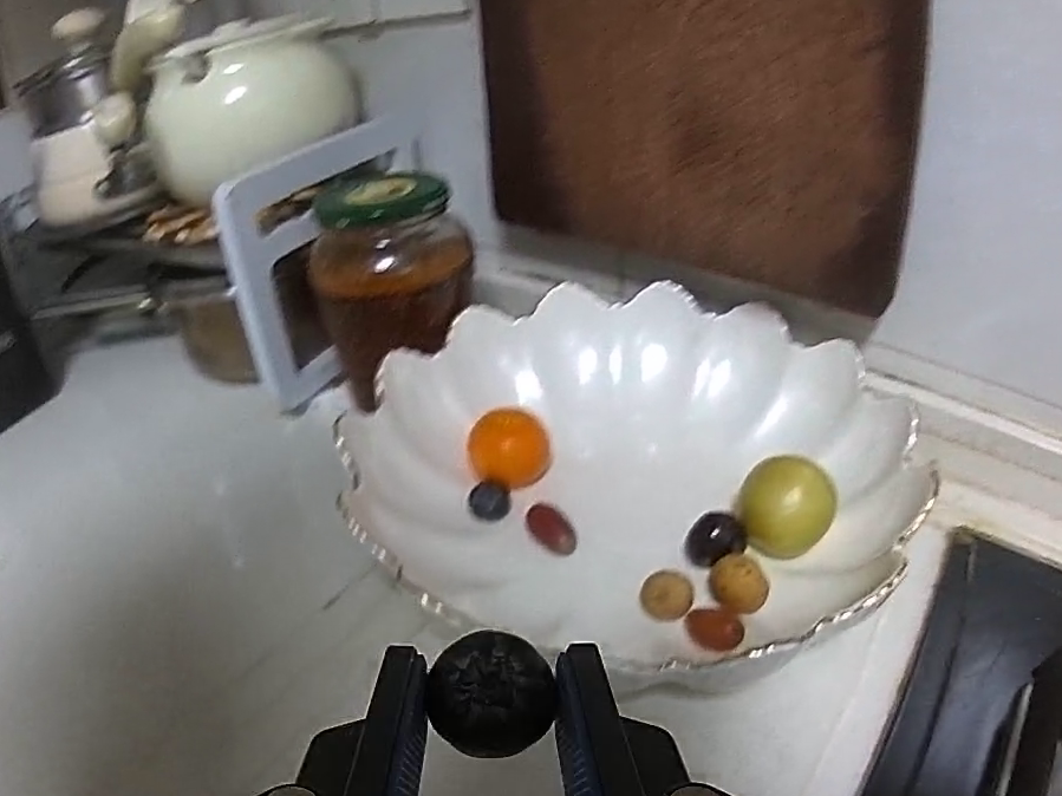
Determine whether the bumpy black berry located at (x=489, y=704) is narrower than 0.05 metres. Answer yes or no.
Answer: Yes.
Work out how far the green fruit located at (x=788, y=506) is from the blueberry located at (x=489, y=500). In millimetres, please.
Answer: 148 millimetres.
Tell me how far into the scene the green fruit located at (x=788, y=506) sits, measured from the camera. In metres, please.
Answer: 0.310 metres.
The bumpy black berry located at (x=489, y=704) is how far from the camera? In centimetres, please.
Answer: 11.5 centimetres.
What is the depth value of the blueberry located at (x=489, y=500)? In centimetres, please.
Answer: 37.1 centimetres.
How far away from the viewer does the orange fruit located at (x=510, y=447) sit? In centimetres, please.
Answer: 37.8 centimetres.
